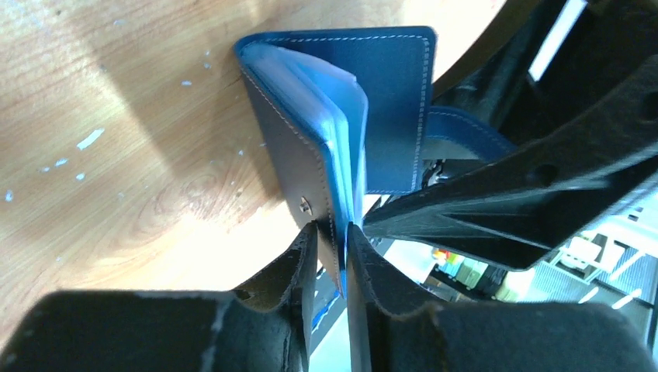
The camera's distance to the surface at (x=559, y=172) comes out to 107 mm.
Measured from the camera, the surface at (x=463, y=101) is 161 mm away.
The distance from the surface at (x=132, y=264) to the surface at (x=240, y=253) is 65 mm.
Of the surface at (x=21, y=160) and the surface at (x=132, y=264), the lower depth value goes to the surface at (x=21, y=160).
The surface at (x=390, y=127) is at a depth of 160 mm.
